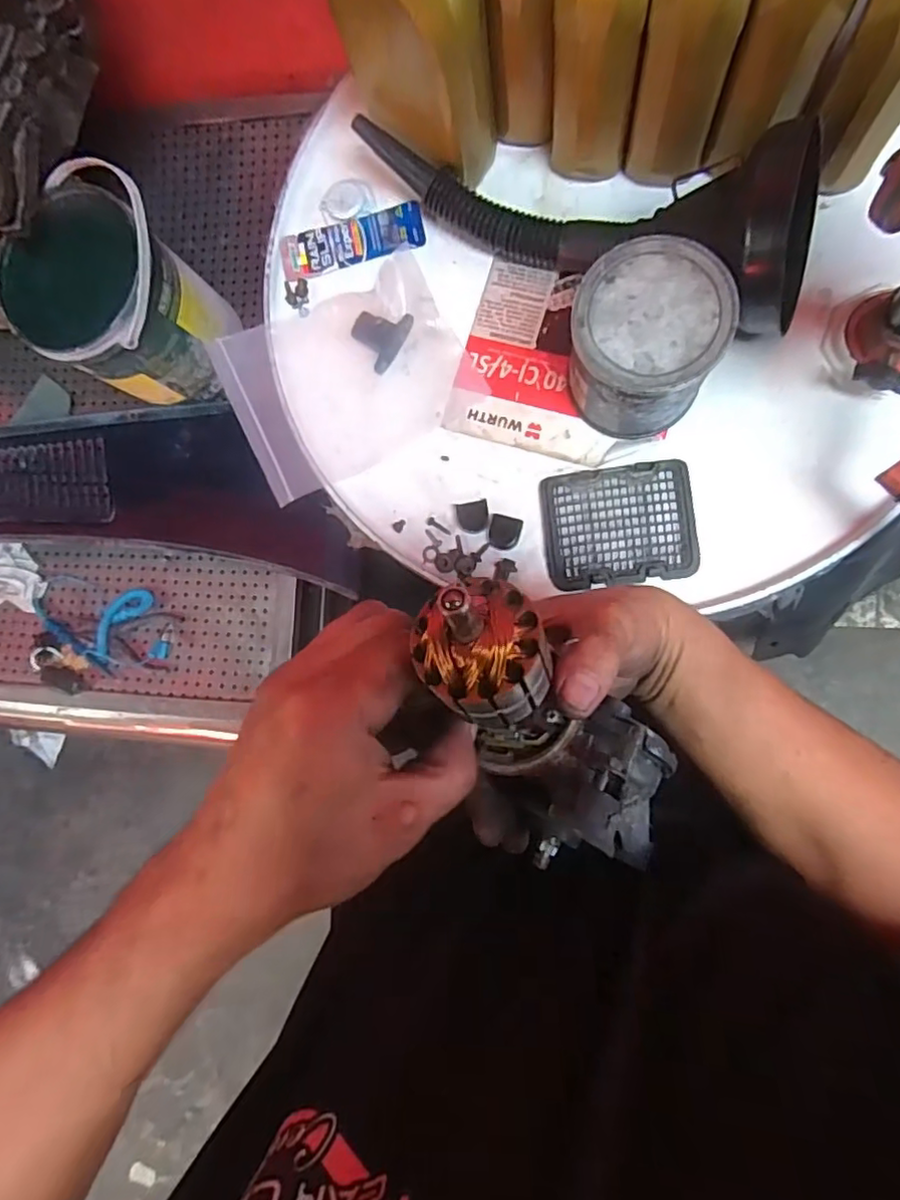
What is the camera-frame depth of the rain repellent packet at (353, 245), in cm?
53.1
